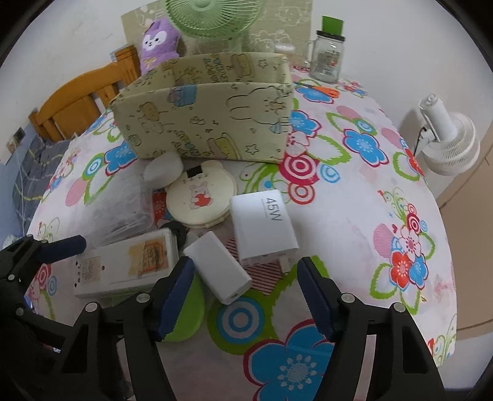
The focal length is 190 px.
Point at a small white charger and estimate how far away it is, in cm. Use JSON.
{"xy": [218, 266], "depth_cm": 12.0}
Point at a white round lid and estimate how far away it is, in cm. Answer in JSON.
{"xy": [163, 170], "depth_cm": 18.8}
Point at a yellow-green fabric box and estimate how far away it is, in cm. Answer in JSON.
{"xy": [209, 120], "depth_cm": 16.5}
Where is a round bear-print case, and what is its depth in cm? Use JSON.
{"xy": [200, 200], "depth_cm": 18.1}
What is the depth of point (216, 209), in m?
0.175
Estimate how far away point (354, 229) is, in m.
0.168
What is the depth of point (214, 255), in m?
0.124
